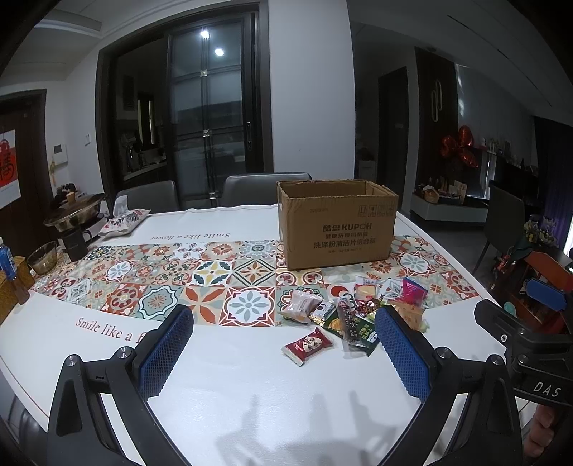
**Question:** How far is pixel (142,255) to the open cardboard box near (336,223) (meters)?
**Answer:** About 0.511 metres.

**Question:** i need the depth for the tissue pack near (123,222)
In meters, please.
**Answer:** About 0.635 metres.

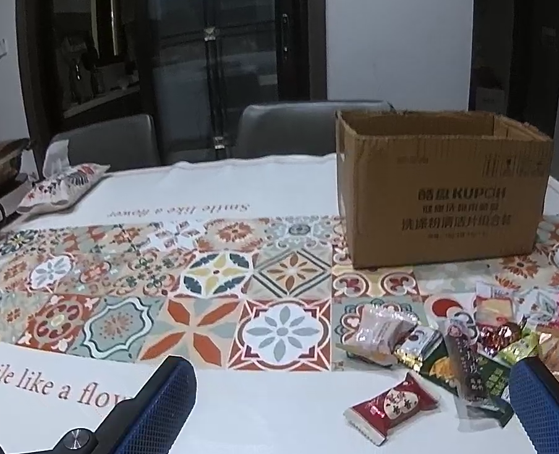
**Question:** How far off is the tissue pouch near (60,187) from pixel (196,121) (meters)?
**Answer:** About 1.115 metres.

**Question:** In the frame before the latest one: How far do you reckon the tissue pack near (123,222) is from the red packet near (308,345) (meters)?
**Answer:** About 0.739 metres.

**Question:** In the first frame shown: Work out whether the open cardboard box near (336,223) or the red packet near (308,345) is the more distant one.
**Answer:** The open cardboard box.

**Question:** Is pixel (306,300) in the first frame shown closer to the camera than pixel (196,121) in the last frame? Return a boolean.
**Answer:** True

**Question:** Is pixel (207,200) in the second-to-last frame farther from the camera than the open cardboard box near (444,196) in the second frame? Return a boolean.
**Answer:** True

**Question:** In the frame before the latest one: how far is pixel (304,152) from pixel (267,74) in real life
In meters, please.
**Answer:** About 0.641 metres.

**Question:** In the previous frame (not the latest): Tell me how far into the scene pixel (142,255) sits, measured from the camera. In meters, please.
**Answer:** About 0.523 metres.

